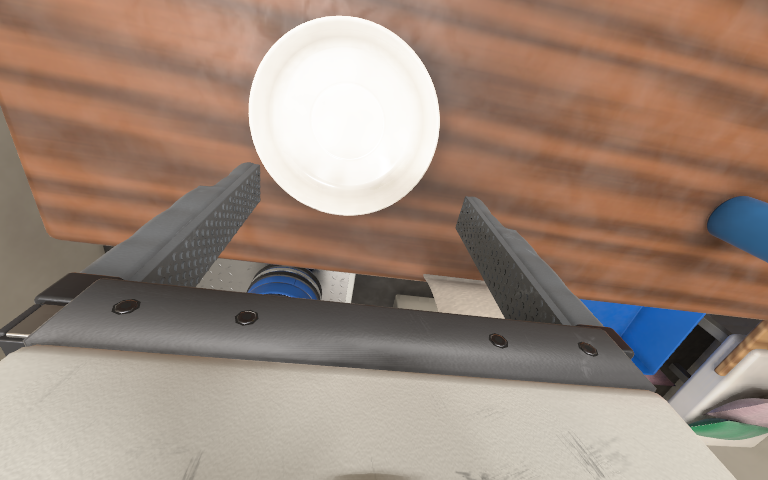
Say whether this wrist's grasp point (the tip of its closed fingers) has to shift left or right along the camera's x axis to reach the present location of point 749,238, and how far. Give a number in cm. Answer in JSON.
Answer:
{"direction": "right", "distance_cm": 44.8}

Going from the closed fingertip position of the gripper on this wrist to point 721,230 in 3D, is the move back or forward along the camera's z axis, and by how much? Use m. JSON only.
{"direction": "forward", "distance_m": 0.206}

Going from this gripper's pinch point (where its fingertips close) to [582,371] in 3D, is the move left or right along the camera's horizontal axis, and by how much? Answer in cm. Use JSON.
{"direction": "right", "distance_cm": 5.8}

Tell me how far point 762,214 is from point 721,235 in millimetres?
46

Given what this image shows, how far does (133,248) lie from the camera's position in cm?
10.0

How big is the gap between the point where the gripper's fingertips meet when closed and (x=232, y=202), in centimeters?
8.0

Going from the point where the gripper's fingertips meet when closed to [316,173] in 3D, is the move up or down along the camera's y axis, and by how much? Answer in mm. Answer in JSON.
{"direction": "up", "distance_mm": 47}

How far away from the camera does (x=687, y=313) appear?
1282 millimetres

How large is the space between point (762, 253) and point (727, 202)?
76 millimetres

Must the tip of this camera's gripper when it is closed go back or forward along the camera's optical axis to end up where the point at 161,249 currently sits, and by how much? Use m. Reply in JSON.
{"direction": "back", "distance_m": 0.103}

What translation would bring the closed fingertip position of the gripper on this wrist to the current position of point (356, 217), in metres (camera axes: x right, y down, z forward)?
(-0.022, -0.001, 0.194)

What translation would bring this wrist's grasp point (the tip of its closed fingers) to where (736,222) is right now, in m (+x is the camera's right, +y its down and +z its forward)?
(0.447, 0.005, 0.188)

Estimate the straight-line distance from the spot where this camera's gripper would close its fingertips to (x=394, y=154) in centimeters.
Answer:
16.2

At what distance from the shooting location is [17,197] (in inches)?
33.52

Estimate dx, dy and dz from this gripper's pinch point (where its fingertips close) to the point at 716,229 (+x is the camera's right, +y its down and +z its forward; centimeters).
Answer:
(44.8, 1.3, 21.2)

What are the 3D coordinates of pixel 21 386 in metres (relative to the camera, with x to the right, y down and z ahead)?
(-0.055, 0.022, 0.049)

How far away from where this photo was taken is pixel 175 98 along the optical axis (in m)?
0.33

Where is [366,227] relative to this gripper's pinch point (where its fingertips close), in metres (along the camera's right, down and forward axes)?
(-0.010, 0.011, 0.202)

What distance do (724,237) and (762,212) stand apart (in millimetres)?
46

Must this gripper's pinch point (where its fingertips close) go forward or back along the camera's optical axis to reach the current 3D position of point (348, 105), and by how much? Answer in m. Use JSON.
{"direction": "forward", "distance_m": 0.125}
